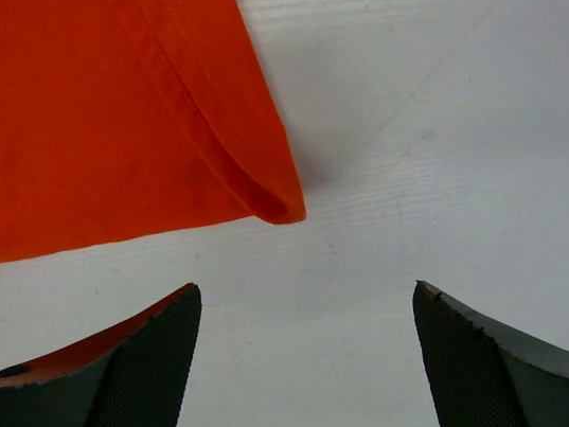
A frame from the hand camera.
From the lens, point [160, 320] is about eleven centimetres away.
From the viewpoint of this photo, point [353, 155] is twenty-two centimetres away.
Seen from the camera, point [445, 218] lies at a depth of twenty-three centimetres.
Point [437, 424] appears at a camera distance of twenty-nine centimetres.
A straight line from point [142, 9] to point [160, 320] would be fifteen centimetres long.
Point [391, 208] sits twenty-three centimetres from the camera.
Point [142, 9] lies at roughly twenty centimetres from the camera.
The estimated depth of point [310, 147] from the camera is twenty-two centimetres.
